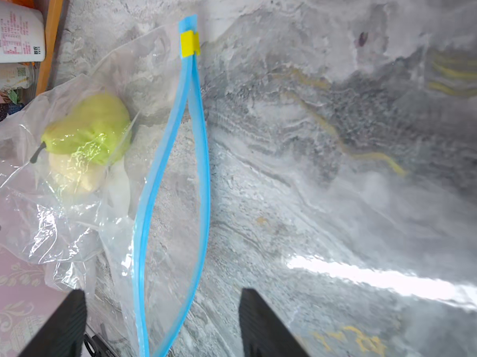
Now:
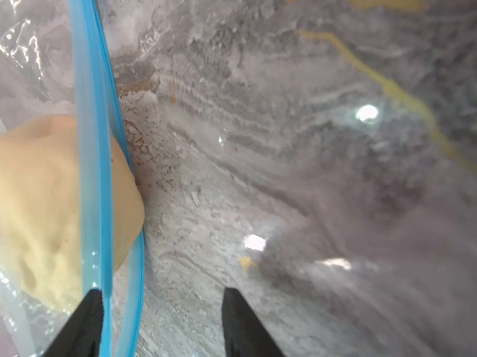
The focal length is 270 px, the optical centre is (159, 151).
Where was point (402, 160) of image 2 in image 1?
[328, 154]
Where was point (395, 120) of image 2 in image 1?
[323, 135]
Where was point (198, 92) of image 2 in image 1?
[231, 120]
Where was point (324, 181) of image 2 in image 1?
[297, 167]
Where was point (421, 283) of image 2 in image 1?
[343, 216]
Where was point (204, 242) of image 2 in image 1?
[235, 211]
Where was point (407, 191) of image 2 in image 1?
[332, 169]
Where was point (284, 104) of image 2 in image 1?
[276, 127]
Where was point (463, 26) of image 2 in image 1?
[342, 95]
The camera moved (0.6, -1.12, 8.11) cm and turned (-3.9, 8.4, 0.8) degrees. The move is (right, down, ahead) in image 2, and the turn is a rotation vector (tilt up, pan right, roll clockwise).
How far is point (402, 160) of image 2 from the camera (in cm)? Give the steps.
Match in image 1: (328, 154)
Lens distortion: small
Without the rotation = (328, 154) rotated by (3.9, -8.4, -0.8) degrees = (277, 134)
Parallax in x = 277 - 402 = -125 px
Pixels from centre = 277 - 159 = 118 px
Depth = (focal length × move right - pixels from centre × move ahead) / parallax = (270 × 0.6 - 118 × 8.11) / (-125) = (162 - 956.98) / (-125) = -794.98 / (-125) = 6.4 cm
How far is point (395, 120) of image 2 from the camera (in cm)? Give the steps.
Match in image 1: (323, 135)
Lens distortion: small
Without the rotation = (323, 135) rotated by (3.9, -8.4, -0.8) degrees = (273, 116)
Parallax in x = 273 - 395 = -122 px
Pixels from centre = 273 - 159 = 114 px
Depth = (focal length × move right - pixels from centre × move ahead) / parallax = (270 × 0.6 - 114 × 8.11) / (-122) = (162 - 924.54) / (-122) = -762.54 / (-122) = 6.3 cm
